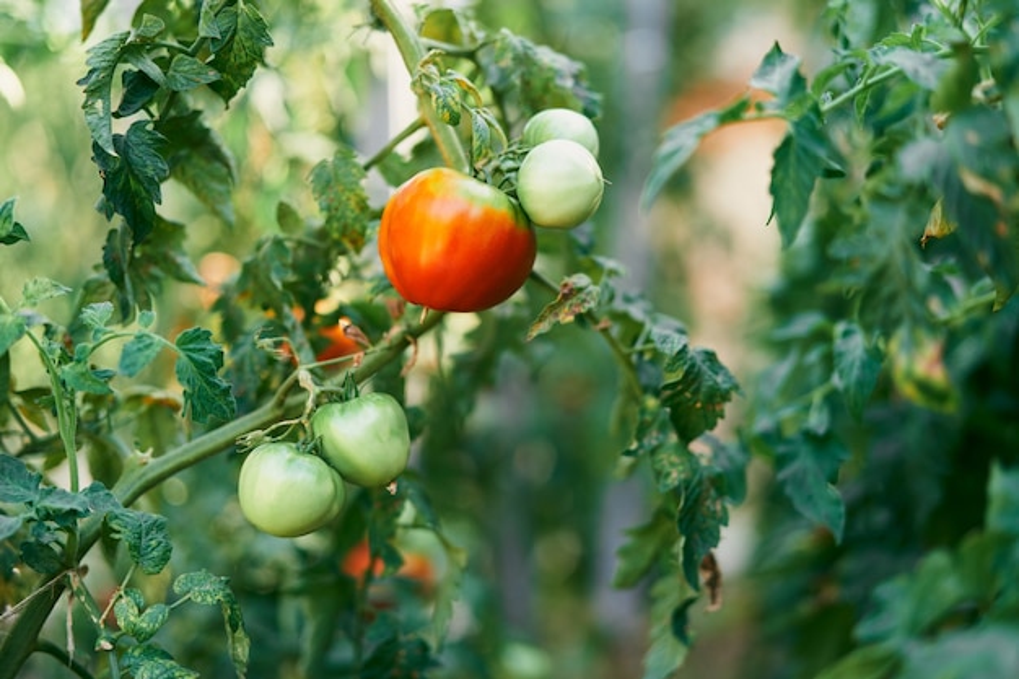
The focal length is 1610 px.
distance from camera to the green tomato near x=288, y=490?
It's about 76.2 centimeters away.
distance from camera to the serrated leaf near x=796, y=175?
It's about 79.0 centimeters away.
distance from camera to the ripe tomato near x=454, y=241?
It's about 76.8 centimeters away.
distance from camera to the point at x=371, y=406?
It's about 78.5 centimeters away.
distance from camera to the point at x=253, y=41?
It's about 80.2 centimeters away.
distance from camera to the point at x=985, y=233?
It's about 69.3 centimeters away.
